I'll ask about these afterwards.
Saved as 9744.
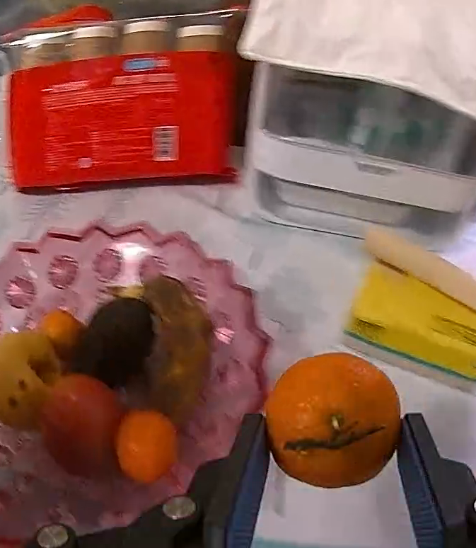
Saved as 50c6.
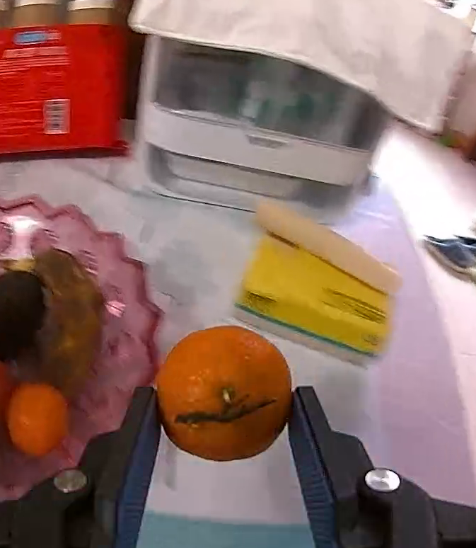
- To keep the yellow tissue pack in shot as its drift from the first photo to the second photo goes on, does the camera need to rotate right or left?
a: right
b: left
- b
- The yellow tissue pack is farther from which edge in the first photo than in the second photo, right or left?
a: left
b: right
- a
